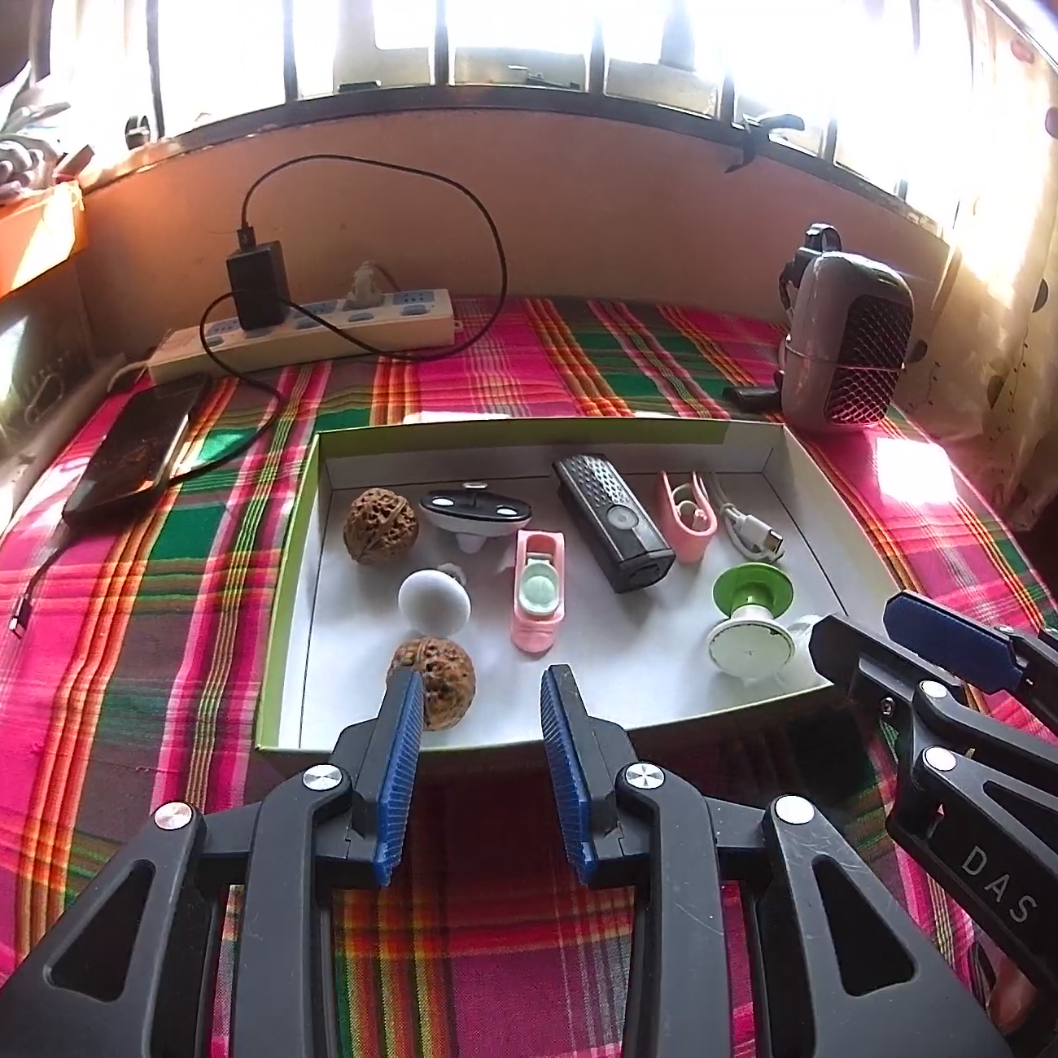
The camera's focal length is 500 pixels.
Poking the black remote at (617, 526) so it drifts toward the dark phone at (128, 472): right or left side, as the camera sees it?
Right.
Would the white power strip at (404, 321) need a longer hook than the pink clip at (540, 553) to pull it in to the camera?
Yes.
If columns are counted from the image's left edge, is the white power strip at (404, 321)'s column number minus the black remote at (617, 526)'s positive or negative?
Negative.
Picture this frame reflected across its vertical center line. On which side of the dark phone at (128, 472), right or left, does the white power strip at (404, 321) land?
Left.
